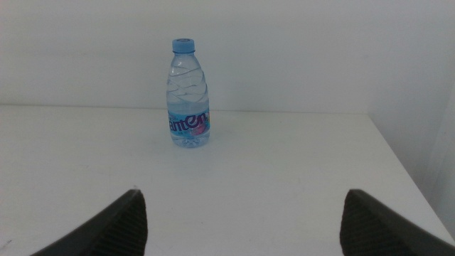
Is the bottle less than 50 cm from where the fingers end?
yes
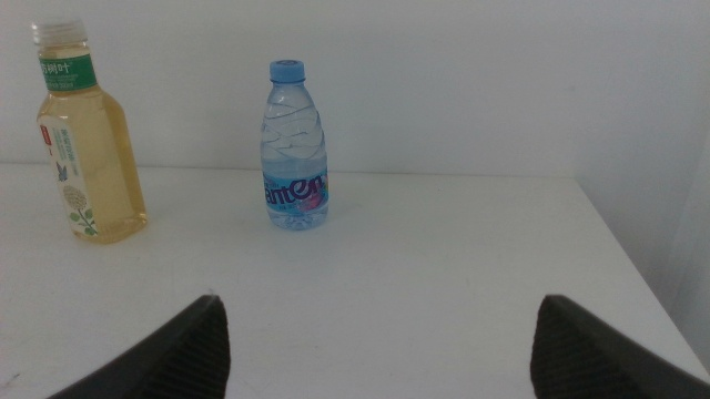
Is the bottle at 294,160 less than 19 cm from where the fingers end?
no
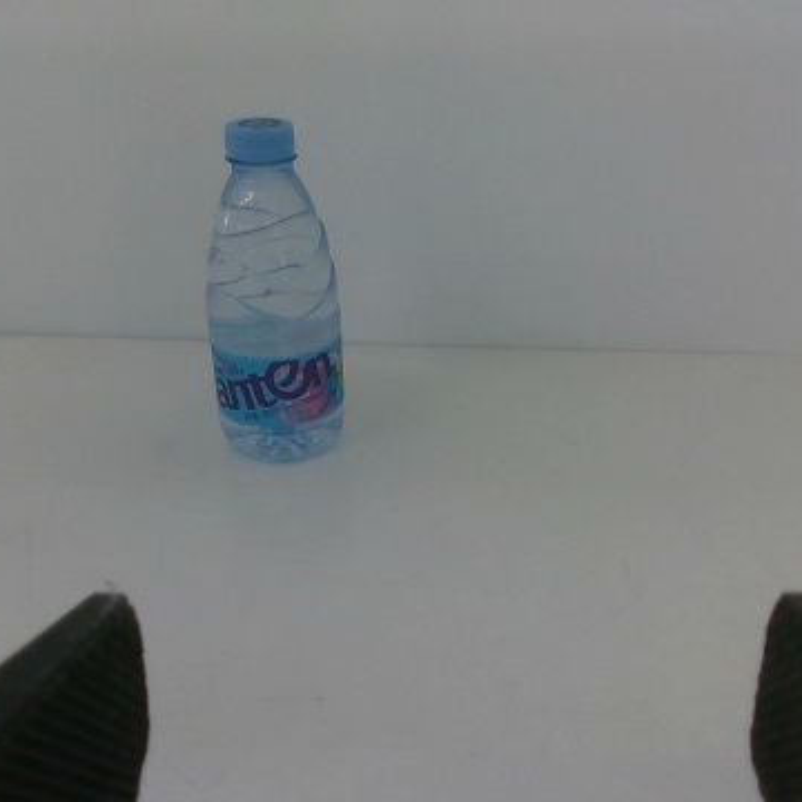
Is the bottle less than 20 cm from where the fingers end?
no
